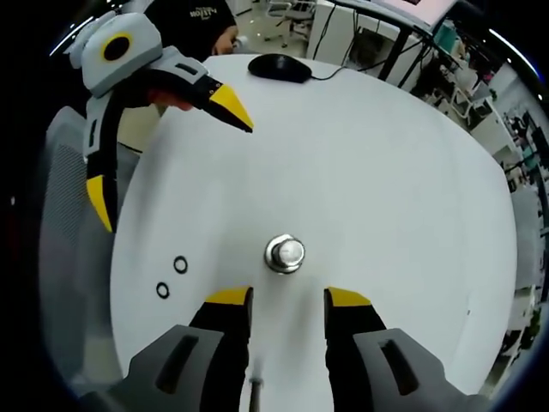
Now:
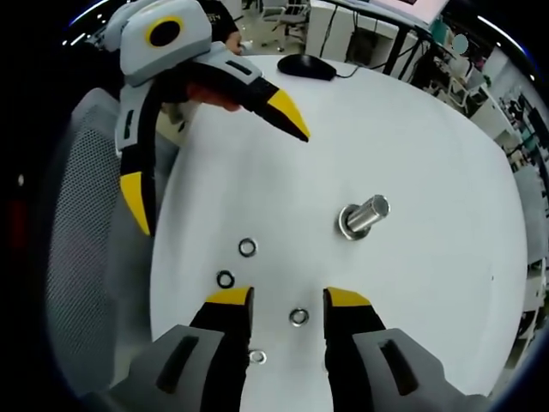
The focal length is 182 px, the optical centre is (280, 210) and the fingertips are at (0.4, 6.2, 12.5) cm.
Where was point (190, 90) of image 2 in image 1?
[150, 94]
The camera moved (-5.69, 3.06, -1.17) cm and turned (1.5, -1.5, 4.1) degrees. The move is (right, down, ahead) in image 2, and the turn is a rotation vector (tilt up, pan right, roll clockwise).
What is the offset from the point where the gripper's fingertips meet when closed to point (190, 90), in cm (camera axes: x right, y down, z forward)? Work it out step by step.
Same point in image 1: (150, 94)
Lens distortion: too large to triangulate
Depth ≈ 14.9 cm
Right of the camera ≈ -9.9 cm
Down from the camera ≈ -13.1 cm
Offset = (right, down, depth) - fingertips = (-9.9, -13.1, 14.9) - (0.4, 6.2, 12.5) = (-10.3, -19.3, 2.4) cm
Between the fingers? no
